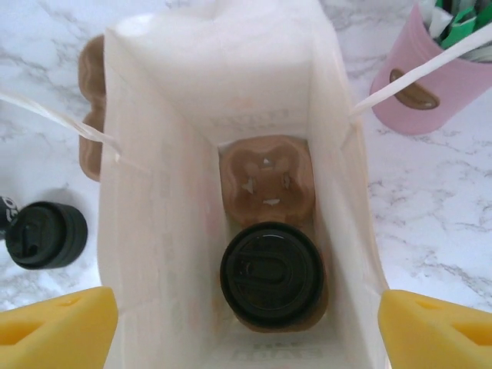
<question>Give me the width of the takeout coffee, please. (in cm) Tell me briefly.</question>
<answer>That'd be about 8.7 centimeters.</answer>
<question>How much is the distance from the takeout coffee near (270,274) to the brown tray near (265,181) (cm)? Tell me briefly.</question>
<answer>Just about 14.9 centimeters.</answer>
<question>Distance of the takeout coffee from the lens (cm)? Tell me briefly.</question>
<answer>Its depth is about 25.0 centimeters.</answer>
